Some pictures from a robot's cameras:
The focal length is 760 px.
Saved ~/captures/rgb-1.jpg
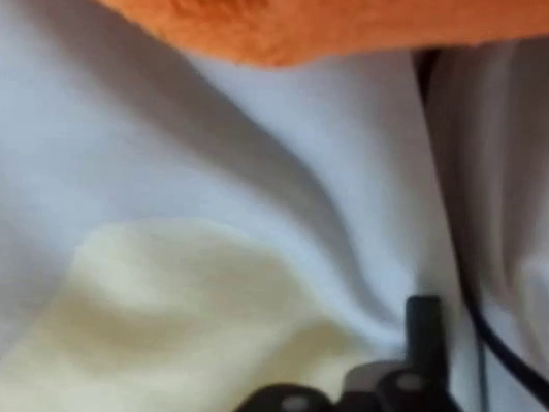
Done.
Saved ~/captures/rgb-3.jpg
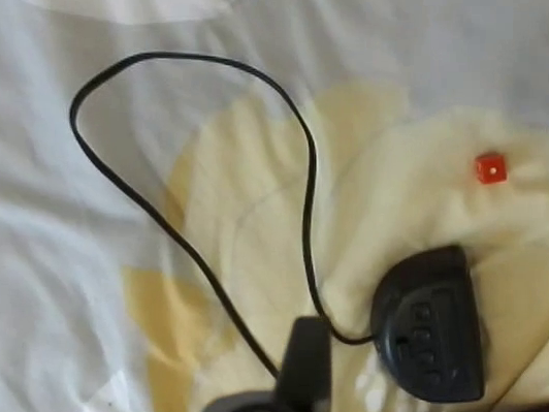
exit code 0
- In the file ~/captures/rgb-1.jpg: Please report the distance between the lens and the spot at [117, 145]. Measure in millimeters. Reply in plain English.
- The camera is 176 millimetres from the spot at [117, 145].
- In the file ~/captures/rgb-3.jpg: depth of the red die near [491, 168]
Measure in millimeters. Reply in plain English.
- Depth: 453 millimetres.
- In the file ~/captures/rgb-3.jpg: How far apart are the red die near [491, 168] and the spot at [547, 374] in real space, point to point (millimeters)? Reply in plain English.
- Close to 147 millimetres.
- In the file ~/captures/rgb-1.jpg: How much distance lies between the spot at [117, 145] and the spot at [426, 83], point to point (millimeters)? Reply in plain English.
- Estimated: 74 millimetres.
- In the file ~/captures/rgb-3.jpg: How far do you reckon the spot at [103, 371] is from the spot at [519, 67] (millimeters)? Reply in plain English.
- Straight line: 341 millimetres.
